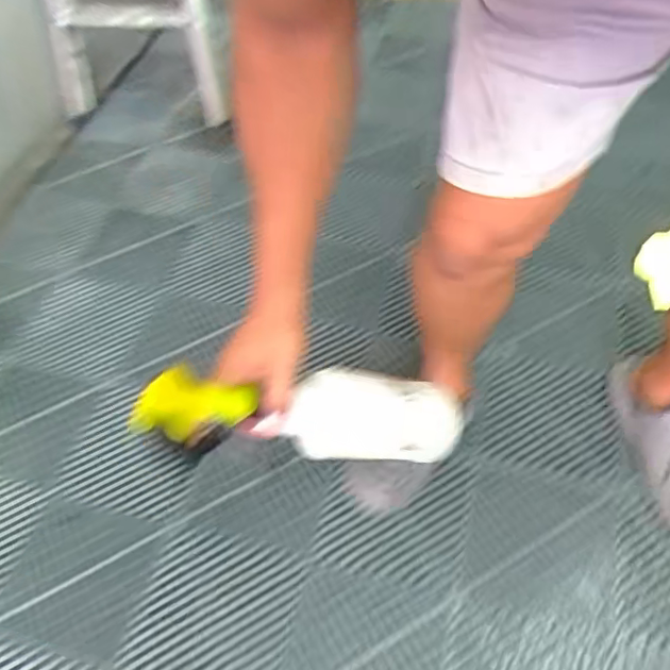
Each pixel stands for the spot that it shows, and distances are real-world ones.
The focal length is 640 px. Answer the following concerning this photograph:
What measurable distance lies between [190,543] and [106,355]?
36.8cm

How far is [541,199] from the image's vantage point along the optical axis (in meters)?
0.545

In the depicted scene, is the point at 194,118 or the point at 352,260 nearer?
the point at 352,260

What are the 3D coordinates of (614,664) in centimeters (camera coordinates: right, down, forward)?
(32.8, 38.6, 74.9)

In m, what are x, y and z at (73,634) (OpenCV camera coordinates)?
(-0.325, 0.373, 0.794)

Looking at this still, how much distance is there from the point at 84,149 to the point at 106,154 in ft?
0.205

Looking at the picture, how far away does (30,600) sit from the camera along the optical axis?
82.1 cm

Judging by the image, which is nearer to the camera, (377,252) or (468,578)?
(468,578)

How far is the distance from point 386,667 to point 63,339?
735 millimetres

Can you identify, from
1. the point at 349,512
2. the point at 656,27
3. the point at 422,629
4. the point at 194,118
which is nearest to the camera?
the point at 656,27

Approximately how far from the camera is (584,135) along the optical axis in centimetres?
52.2

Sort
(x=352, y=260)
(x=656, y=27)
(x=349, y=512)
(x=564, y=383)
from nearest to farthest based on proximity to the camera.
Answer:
(x=656, y=27)
(x=349, y=512)
(x=564, y=383)
(x=352, y=260)

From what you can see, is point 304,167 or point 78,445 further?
point 78,445

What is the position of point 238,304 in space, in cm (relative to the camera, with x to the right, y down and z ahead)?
(-17.0, -5.4, 112.9)

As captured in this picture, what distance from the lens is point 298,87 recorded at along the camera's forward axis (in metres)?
0.469

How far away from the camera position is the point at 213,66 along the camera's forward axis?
1252 mm

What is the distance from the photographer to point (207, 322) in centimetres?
109.5

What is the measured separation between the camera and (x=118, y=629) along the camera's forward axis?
0.794 metres

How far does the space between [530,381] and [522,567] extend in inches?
11.18

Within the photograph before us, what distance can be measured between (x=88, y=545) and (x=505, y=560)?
546 mm

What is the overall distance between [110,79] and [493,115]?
1.255 metres

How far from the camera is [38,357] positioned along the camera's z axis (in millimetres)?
1057

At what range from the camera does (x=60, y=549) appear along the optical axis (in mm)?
848
